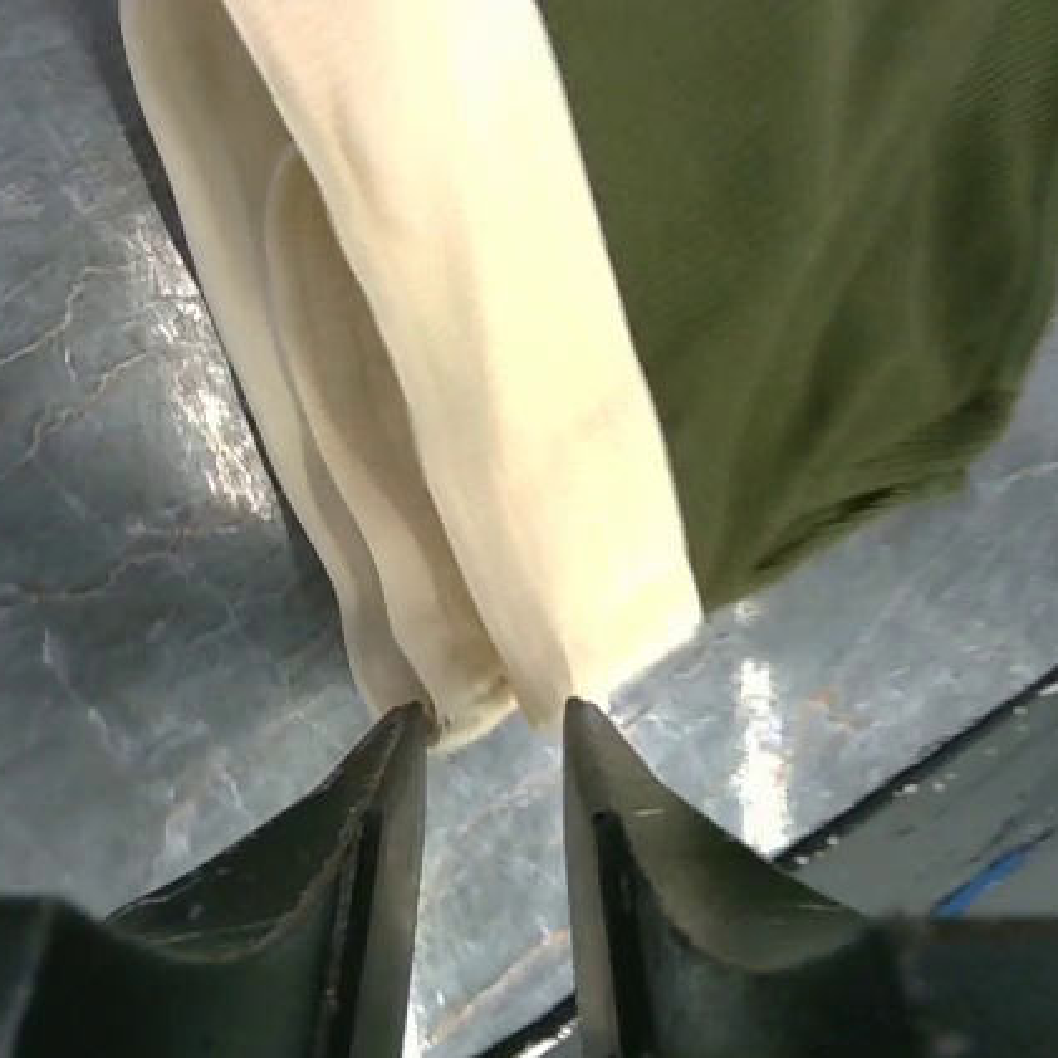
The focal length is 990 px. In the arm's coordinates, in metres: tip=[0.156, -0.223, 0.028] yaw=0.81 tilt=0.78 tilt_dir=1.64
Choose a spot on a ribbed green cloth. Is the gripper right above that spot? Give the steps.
Ribbed green cloth: pixel (843, 187)
Where the gripper would land: (475, 720)
Error right in the image ≈ 0.083 m
Error up in the image ≈ 0.079 m
Image right, in the arm's axes = (cos(yaw), sin(yaw)) = (cos(0.81), sin(0.81)) = (0.689, 0.724)
Image up, in the arm's axes = (-sin(yaw), cos(yaw)) = (-0.724, 0.689)
Move = error right × image right + error up × image up = 0.083 × (0.689, 0.724) + 0.079 × (-0.724, 0.689) = (0.000, 0.115) m
Goal = tip + move = (0.156, -0.223) + (0.000, 0.115) = (0.156, -0.108) m
Length of the move = √(0.000² + 0.115²) = 0.115 m
Lined up (within 0.02 m)? 0.115 ≥ 0.02, so no
